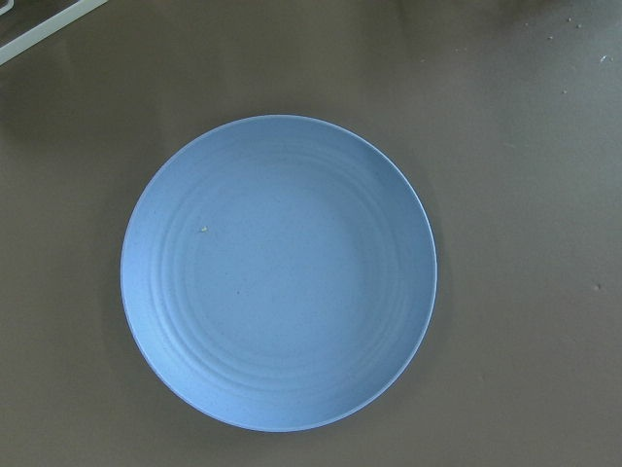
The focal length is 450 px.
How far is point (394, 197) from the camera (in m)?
0.349
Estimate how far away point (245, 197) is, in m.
0.350
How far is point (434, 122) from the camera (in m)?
0.372
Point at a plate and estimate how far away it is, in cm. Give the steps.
Location: (280, 271)
Endpoints: (120, 273), (436, 273)
Span in pixels = 436 - 120 = 316 px
Actual span ≈ 22.9 cm
Distance = focal length × actual span / span in pixels = 450 × 22.9 / 316 = 32.6 cm
